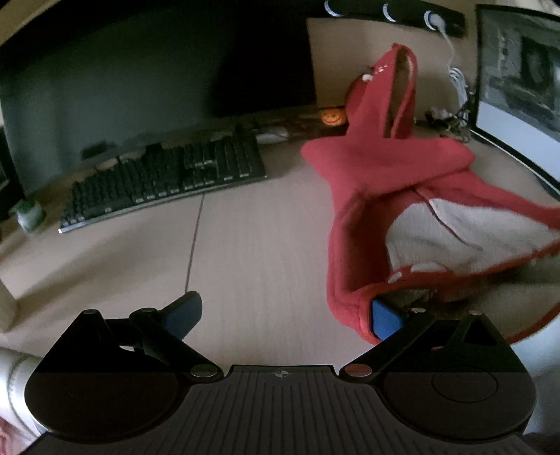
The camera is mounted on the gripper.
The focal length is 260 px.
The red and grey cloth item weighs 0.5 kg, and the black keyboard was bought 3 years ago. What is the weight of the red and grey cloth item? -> The red and grey cloth item weighs 0.5 kg.
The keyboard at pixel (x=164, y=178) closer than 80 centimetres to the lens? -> yep
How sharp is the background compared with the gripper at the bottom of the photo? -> The background is a bit softer and blurrier.
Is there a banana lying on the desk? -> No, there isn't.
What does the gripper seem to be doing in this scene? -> Handling a red and grey cloth item
